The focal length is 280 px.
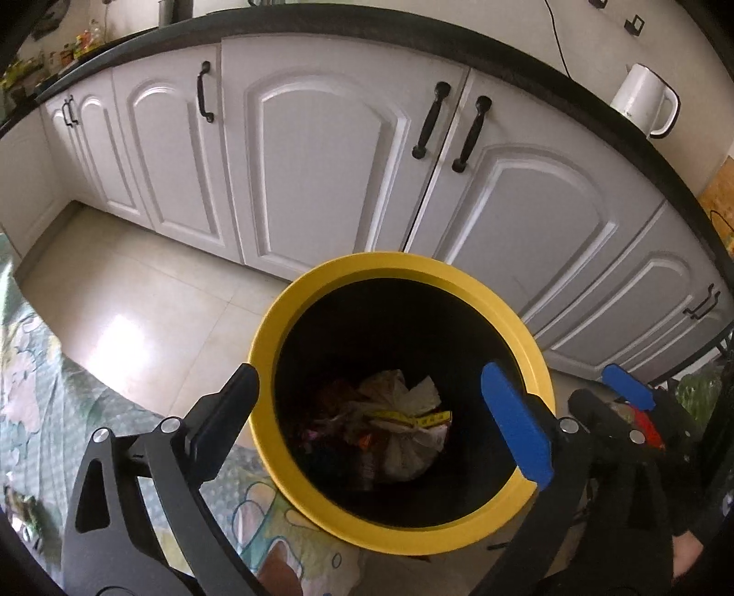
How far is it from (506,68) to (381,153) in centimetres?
23.2

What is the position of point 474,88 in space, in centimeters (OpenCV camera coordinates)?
(14.2, -26.6, 27.9)

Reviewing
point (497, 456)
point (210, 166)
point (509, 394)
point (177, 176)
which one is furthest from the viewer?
point (177, 176)

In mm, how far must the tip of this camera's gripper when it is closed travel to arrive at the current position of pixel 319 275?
135

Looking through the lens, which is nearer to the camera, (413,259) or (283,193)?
(413,259)

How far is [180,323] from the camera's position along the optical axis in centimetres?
72.4

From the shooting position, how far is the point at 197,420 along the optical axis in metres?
0.070

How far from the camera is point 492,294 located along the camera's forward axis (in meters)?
0.286

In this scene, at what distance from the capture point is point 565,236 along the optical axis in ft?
1.307

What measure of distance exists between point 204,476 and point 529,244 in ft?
1.733

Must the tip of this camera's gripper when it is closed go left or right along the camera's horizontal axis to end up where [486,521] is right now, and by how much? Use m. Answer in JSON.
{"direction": "right", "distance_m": 0.086}

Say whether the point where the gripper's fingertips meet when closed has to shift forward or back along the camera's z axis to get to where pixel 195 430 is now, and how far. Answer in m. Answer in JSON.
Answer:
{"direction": "back", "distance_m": 0.065}

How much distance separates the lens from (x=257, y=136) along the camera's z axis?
0.423m

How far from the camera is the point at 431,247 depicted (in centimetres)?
51.9

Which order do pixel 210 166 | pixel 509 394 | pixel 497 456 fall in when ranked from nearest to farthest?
1. pixel 509 394
2. pixel 497 456
3. pixel 210 166

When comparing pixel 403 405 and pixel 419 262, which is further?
pixel 403 405

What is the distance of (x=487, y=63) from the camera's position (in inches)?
9.33

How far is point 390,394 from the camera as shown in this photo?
0.383 meters

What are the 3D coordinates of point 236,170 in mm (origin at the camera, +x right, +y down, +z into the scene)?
(-263, -248, 494)

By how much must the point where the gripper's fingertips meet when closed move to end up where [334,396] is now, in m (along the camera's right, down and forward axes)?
(-0.047, 0.119, 0.262)

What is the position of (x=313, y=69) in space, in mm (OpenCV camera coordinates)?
(-77, -323, 311)

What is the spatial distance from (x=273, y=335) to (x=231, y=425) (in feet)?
0.401

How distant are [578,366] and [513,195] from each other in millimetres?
639

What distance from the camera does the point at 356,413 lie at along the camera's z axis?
0.354 metres

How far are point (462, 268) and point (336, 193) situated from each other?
0.922 ft

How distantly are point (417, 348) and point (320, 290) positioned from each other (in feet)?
0.577
